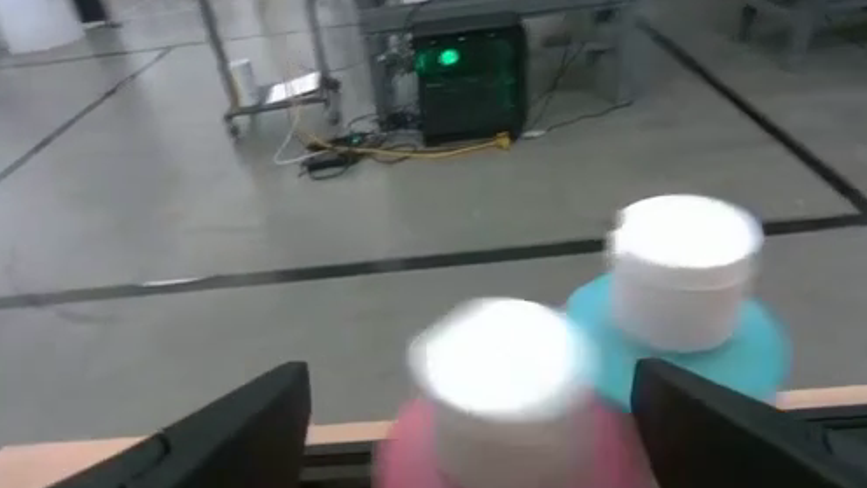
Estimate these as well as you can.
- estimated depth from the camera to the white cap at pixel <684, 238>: 0.1 m.
